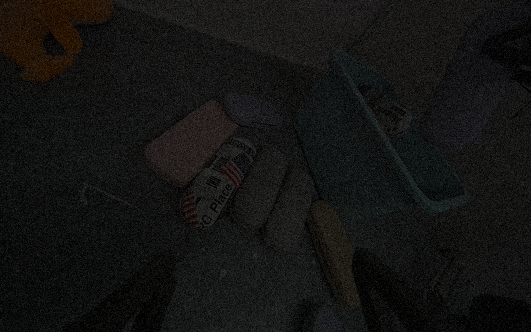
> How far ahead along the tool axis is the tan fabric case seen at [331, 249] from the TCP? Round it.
That'd be 15 cm.
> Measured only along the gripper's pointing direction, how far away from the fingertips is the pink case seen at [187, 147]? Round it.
Roughly 19 cm ahead of the tips.
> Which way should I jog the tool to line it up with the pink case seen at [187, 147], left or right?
left
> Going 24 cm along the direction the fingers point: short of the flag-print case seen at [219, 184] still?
no
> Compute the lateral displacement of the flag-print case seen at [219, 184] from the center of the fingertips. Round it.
6 cm to the left to line up with the flag-print case seen at [219, 184].
